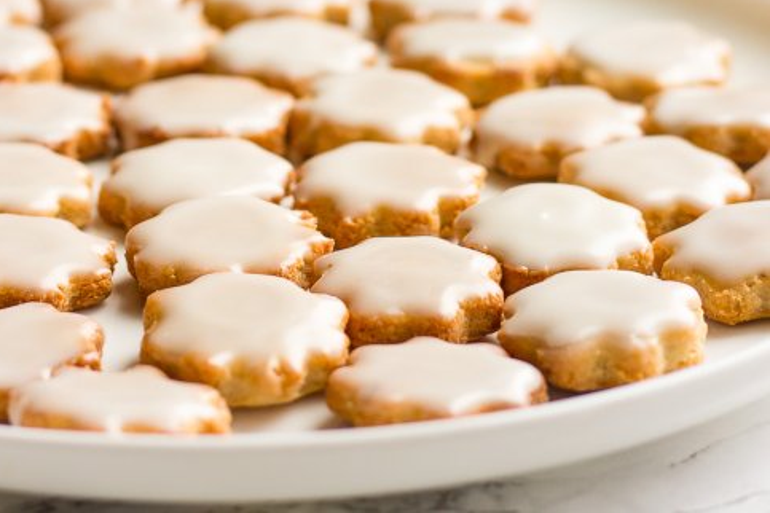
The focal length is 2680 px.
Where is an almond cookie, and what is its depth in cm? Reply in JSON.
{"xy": [120, 403], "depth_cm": 49.8}
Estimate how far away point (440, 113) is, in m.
0.638
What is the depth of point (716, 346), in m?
0.546
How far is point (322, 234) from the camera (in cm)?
57.9
